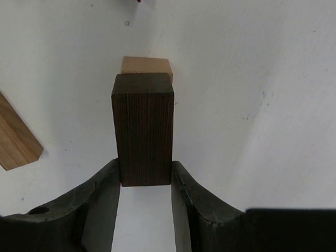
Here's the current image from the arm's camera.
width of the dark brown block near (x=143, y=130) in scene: 1.2 inches
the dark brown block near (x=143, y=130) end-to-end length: 2.6 inches
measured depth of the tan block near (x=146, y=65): 5.9 inches
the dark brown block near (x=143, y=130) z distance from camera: 5.0 inches
